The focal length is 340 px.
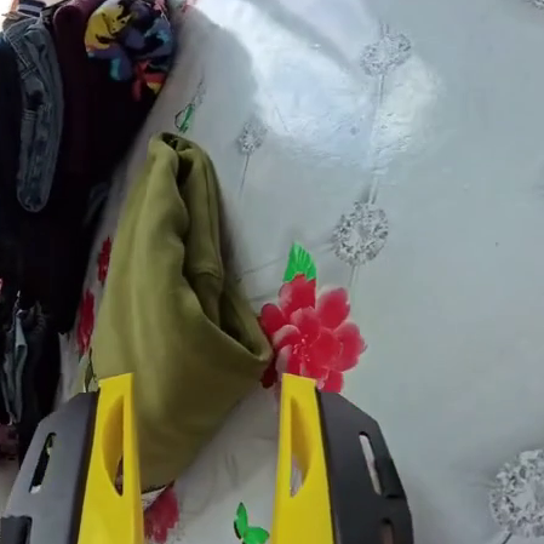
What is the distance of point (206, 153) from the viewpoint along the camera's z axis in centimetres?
35.4

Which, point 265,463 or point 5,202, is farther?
point 5,202

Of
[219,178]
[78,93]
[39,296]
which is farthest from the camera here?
[39,296]

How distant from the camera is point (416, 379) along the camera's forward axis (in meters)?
0.161

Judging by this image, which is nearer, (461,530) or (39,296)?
(461,530)

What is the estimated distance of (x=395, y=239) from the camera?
189 millimetres

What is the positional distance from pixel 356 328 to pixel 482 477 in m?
0.101

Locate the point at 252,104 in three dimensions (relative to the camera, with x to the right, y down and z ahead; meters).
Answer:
(-0.011, -0.158, 0.317)

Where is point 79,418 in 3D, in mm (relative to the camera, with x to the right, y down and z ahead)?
(-53, 38, 77)

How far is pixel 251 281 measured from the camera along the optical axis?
0.270 meters

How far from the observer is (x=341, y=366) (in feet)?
0.638

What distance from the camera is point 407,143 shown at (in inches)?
7.65

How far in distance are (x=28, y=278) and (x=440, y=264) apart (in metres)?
0.793

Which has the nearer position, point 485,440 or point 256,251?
point 485,440

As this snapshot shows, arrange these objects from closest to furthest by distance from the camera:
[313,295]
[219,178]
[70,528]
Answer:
[70,528]
[313,295]
[219,178]

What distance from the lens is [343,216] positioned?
0.219 m

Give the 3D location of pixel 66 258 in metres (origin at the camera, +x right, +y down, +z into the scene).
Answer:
(-0.441, -0.053, 0.670)

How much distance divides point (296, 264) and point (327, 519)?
0.611 feet

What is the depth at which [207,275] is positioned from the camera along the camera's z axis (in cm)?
25.0

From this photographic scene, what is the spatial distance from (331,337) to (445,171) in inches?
4.45

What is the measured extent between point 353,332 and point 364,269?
1.42 inches

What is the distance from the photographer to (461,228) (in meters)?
0.163

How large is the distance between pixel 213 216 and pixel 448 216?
185mm
